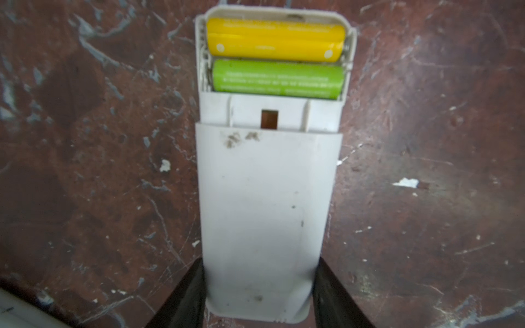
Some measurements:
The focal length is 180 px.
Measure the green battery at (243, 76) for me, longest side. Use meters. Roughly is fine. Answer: Tip to tip, the green battery at (243, 76) measures about 0.04 m.
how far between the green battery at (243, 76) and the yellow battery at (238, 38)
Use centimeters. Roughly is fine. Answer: The vector from the green battery at (243, 76) to the yellow battery at (238, 38) has a length of 1 cm.
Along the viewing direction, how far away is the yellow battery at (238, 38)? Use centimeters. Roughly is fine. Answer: The depth of the yellow battery at (238, 38) is 6 cm.
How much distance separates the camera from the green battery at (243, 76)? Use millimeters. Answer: Along the camera's viewing axis, the green battery at (243, 76) is 61 mm out.
